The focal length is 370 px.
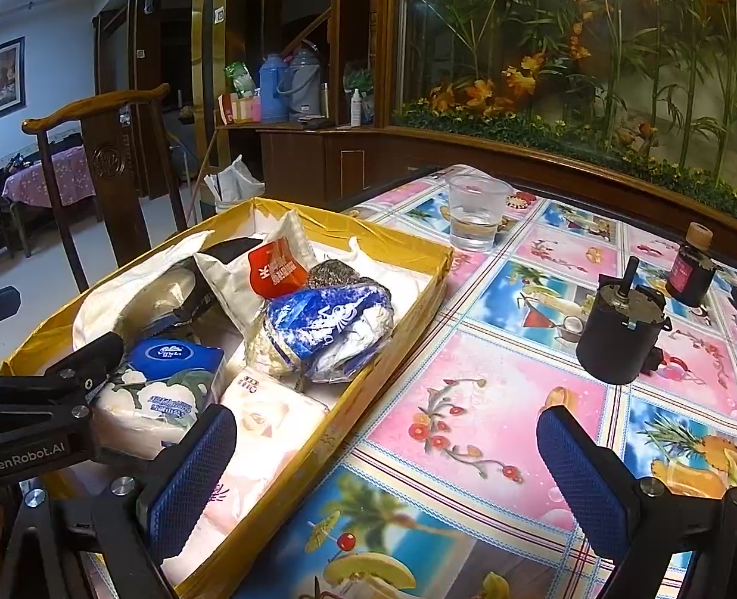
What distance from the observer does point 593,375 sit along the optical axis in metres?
0.234

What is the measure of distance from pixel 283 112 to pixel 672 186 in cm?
169.2

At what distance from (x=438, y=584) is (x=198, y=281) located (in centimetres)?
21.5

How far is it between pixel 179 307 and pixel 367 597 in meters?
0.181

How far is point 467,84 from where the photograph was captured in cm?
121.2

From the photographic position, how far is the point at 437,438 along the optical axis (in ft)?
0.655

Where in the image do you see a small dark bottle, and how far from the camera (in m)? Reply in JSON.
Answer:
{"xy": [690, 270], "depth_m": 0.300}

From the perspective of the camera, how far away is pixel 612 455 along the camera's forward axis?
7.1 cm

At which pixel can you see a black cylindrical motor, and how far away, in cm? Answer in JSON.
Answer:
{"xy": [619, 337], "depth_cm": 20.8}

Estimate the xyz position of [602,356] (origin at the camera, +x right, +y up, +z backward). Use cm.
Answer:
(16.8, -4.2, -22.4)

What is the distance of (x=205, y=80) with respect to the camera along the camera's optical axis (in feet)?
5.914

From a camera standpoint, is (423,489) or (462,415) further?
(462,415)

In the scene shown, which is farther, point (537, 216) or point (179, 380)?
point (537, 216)

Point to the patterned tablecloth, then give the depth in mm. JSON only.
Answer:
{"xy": [511, 425], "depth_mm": 204}

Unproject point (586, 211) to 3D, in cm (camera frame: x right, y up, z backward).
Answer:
(39.1, 15.9, -56.2)

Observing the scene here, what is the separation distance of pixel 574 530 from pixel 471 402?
0.107 meters

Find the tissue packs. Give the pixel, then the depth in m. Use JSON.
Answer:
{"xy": [165, 396], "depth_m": 0.141}

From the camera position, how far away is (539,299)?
0.321 meters

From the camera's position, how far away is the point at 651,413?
19.7 centimetres

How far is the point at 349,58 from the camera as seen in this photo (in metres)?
1.413

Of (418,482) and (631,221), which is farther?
(631,221)
